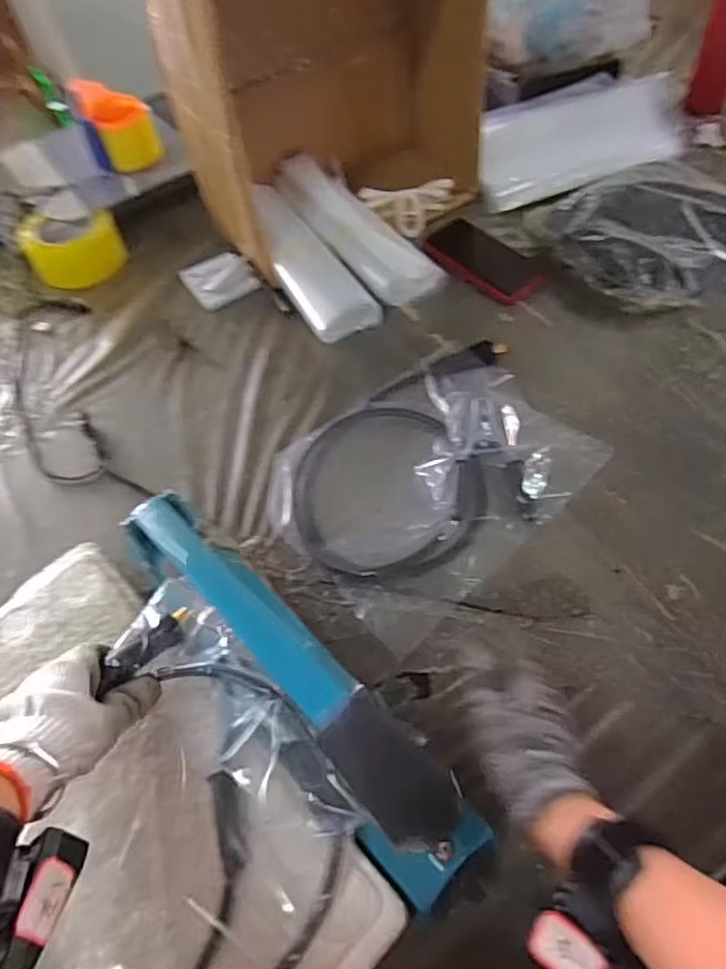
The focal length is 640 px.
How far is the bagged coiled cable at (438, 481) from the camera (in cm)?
66.8
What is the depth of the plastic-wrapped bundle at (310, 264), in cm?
83.2
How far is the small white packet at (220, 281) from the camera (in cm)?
85.8
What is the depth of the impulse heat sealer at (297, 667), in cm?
45.0
